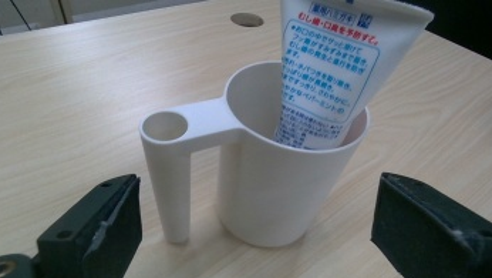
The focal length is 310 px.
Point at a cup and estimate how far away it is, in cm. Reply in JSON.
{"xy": [281, 177], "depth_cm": 15.0}
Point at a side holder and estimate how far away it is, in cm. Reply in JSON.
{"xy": [168, 177], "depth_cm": 14.6}
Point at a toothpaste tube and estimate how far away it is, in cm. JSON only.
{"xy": [331, 65], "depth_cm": 12.7}
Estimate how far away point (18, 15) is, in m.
1.165
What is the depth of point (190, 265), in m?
0.198
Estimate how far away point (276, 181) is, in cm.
15.4
